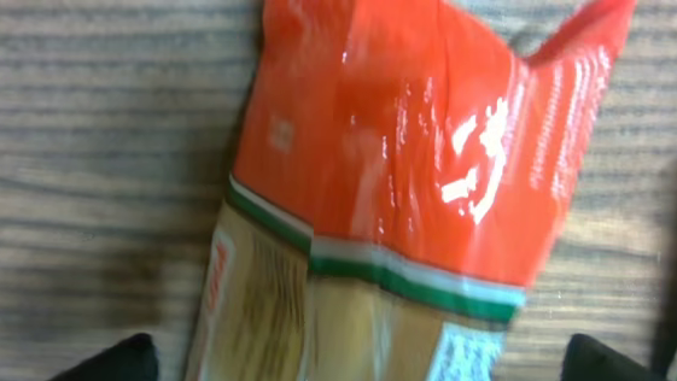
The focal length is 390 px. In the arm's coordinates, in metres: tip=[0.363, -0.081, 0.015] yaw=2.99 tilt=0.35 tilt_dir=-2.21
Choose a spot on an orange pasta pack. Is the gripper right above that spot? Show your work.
Orange pasta pack: pixel (418, 132)
Where the gripper would land: (336, 316)
Gap right in the image ≈ 0.011 m
Gap up in the image ≈ 0.052 m
Image right, in the arm's axes = (cos(yaw), sin(yaw)) = (cos(2.99), sin(2.99)) = (-0.989, 0.151)
Image up, in the arm's axes = (-sin(yaw), cos(yaw)) = (-0.151, -0.989)
Move = gap right × image right + gap up × image up = 0.011 × (-0.989, 0.151) + 0.052 × (-0.151, -0.989) = (-0.019, -0.050) m
New position = tip + move = (0.363, -0.081) + (-0.019, -0.050) = (0.344, -0.131) m
Distance to move = √((-0.019)² + (-0.050)²) = 0.053 m
Lined up (within 0.02 m)? 0.053 ≥ 0.02, so no
